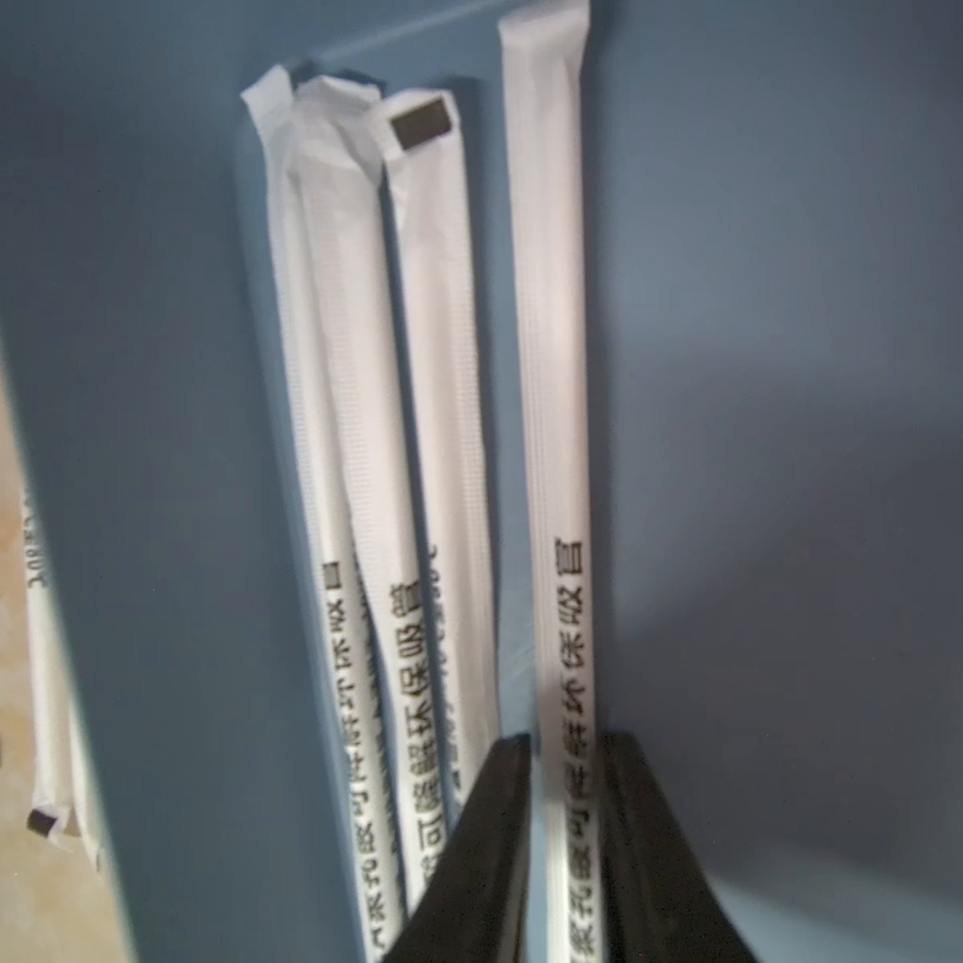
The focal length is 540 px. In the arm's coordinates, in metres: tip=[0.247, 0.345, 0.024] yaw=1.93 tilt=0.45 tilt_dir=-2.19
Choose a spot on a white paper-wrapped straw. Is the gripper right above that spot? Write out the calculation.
White paper-wrapped straw: pixel (544, 375)
Going straight down, the gripper lands at: (569, 754)
Offset right in the picture ≈ -0.004 m
Offset up in the picture ≈ 0.067 m
Picture right, in the arm's axes = (cos(yaw), sin(yaw)) = (cos(1.93), sin(1.93)) = (-0.352, 0.936)
Picture up, in the arm's axes = (-sin(yaw), cos(yaw)) = (-0.936, -0.352)
Move = offset right * picture right + offset up * picture up = -0.004 * (-0.352, 0.936) + 0.067 * (-0.936, -0.352) = (-0.061, -0.027) m
Target = tip + move = (0.247, 0.345) + (-0.061, -0.027) = (0.186, 0.318) m
Length of the move = sqrt((-0.061)^2 + (-0.027)^2) = 0.067 m
Lined up (within 0.02 m)? 0.067 >= 0.02, so no
